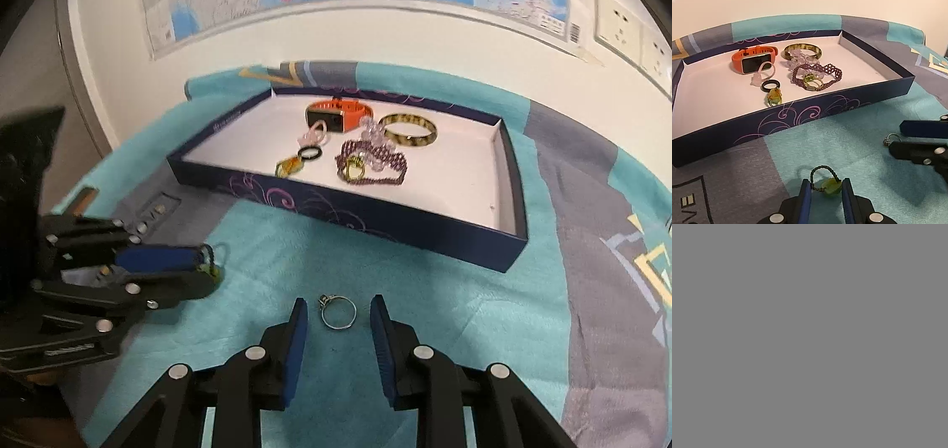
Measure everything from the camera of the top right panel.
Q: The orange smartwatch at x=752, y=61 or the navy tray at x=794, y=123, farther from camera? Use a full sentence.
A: Of the orange smartwatch at x=752, y=61 and the navy tray at x=794, y=123, the camera is farther from the orange smartwatch.
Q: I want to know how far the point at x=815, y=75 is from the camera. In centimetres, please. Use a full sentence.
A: The distance between the lens and the point at x=815, y=75 is 22.7 cm.
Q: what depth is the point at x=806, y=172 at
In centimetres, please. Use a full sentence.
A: The point at x=806, y=172 has a depth from the camera of 13.3 cm.
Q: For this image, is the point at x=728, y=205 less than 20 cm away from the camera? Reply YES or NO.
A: YES
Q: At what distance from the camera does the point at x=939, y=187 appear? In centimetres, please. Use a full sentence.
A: The camera is separated from the point at x=939, y=187 by 12.2 cm.
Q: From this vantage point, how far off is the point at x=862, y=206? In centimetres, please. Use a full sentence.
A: The camera sees the point at x=862, y=206 at a depth of 8.1 cm.
